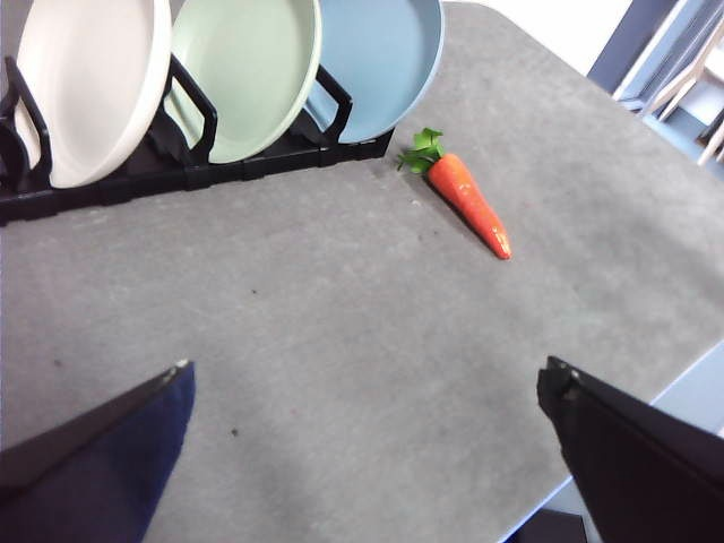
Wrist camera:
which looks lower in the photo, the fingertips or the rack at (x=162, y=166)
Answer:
The fingertips.
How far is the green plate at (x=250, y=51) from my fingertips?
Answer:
446 mm.
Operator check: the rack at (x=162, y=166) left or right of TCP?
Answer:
Left.
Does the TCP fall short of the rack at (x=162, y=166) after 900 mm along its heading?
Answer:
No.
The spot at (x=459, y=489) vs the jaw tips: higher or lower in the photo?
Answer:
Lower.
